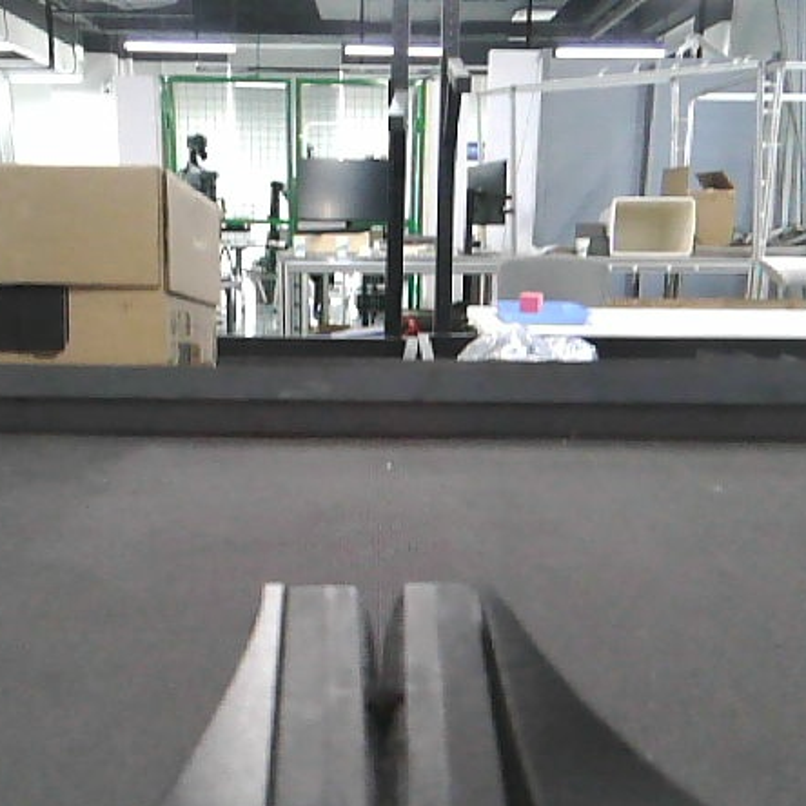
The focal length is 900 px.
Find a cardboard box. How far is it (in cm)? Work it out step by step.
Location: (115, 244)
Edges: (7, 360), (11, 166)
Size in pixels = sqrt((11 - 7)^2 + (360 - 166)^2) = 194 px
True size: about 20.9 cm
Distance from the camera = focal length * true size / size in pixels = 900 * 20.9 / 194 = 97.0 cm
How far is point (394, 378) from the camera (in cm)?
95.8
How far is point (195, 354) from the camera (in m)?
1.08
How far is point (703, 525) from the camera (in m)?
0.71
